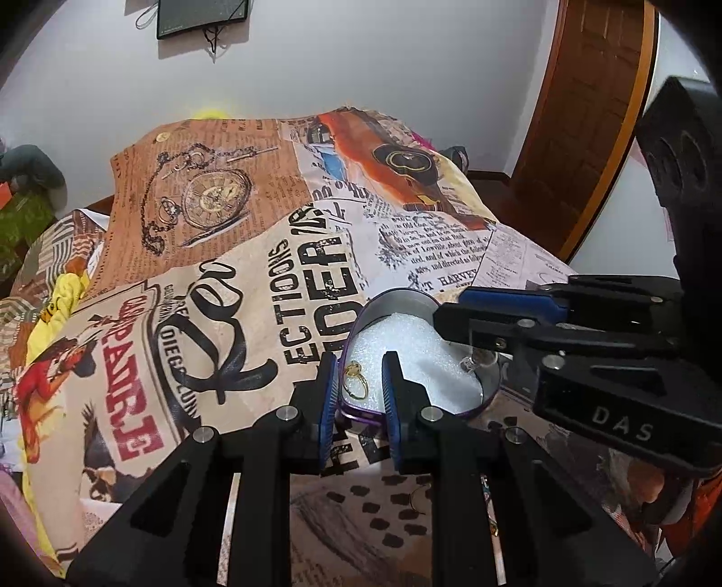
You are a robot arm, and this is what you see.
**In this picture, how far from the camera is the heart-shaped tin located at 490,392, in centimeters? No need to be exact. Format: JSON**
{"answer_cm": 14}

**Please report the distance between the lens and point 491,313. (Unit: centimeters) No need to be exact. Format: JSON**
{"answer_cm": 11}

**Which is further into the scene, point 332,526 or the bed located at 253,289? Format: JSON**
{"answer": "bed located at 253,289"}

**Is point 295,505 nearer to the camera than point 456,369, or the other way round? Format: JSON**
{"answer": "point 295,505"}

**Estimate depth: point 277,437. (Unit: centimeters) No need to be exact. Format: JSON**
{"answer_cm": 7}

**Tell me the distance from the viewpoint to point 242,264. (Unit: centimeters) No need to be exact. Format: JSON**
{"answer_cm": 26}

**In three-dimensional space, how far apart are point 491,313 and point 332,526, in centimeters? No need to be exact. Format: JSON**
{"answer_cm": 13}

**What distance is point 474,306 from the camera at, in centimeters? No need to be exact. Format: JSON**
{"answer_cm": 12}

